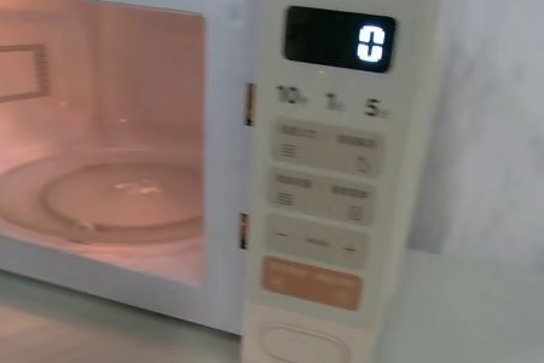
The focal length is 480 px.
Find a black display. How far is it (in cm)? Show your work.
Pixel: (320, 35)
Edge pixels: (285, 33), (393, 45)
Size in the image = √((393 − 285)² + (45 − 33)²) = 109 px
Physical size ≈ 5.1 cm
Distance = focal length × physical size ÷ size in the image = 480 × 5.1 ÷ 109 = 22.5 cm
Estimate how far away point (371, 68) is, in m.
0.219
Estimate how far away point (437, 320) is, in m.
0.417
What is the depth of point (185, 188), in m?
0.482
